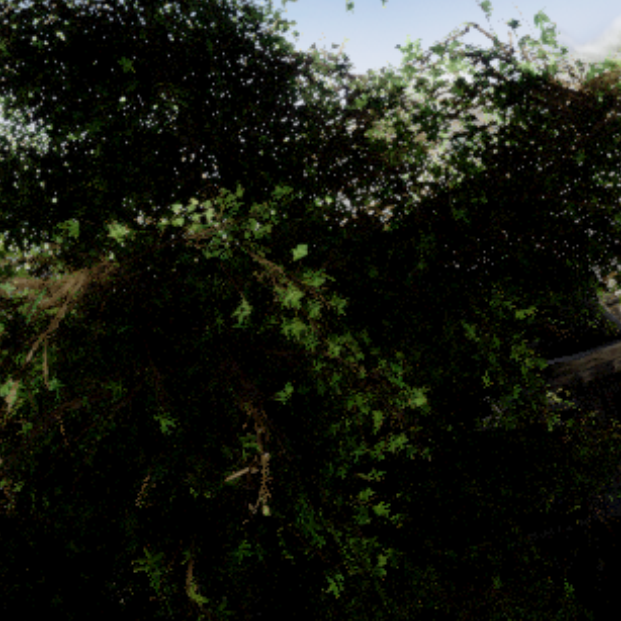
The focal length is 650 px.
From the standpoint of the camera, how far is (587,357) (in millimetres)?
17587

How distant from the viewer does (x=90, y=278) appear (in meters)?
3.07

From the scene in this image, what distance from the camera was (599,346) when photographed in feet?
59.2

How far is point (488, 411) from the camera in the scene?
905 centimetres

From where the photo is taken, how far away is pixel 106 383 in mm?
3393

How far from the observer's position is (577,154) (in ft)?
14.0

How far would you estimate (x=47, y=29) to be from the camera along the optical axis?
4.47 m

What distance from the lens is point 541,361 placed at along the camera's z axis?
432 cm

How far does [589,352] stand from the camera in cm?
1763
